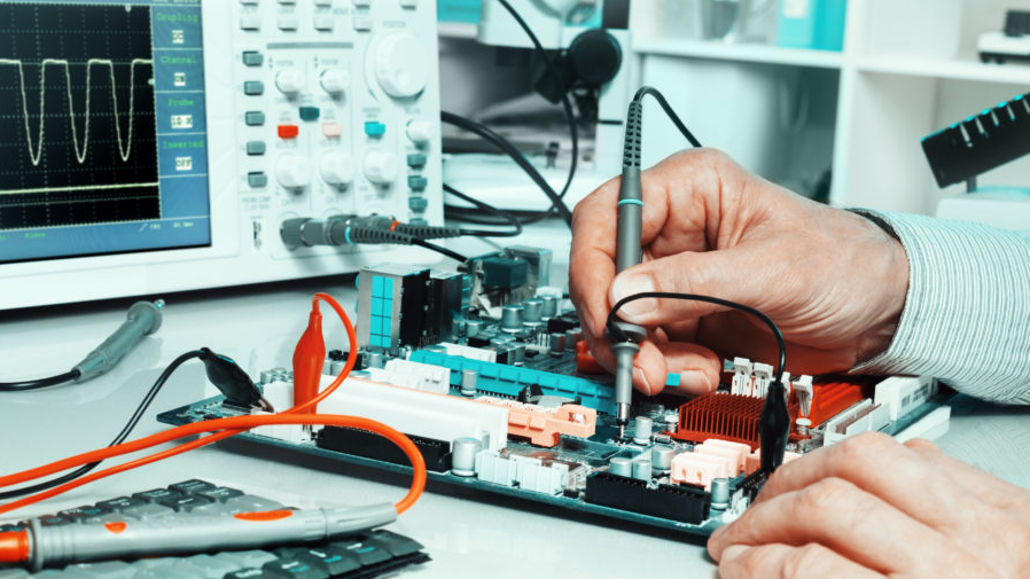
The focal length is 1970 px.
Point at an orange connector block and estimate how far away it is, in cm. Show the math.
Location: (546, 421)
Edge pixels: (476, 400), (597, 427)
Span in the image = sqrt((597 - 476)^2 + (427 - 400)^2) = 124 px
Real span: about 4.7 cm
Depth = focal length * real span / span in the image = 1970 * 4.7 / 124 = 74.7 cm
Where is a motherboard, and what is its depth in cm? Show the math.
Location: (552, 405)
Edge pixels: (158, 416), (922, 416)
Span in the image = 922 - 158 = 764 px
Real span: about 29.5 cm
Depth = focal length * real span / span in the image = 1970 * 29.5 / 764 = 76.1 cm
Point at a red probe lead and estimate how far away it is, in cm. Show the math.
Location: (309, 361)
Edge pixels: (305, 411), (315, 299)
Span in the image = sqrt((315 - 305)^2 + (411 - 299)^2) = 112 px
Real span: about 4.4 cm
Depth = focal length * real span / span in the image = 1970 * 4.4 / 112 = 77.4 cm
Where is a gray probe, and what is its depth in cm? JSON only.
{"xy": [160, 536], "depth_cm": 63.1}
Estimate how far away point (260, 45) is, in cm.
104.1
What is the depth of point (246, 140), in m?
1.04
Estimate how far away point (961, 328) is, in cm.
86.6
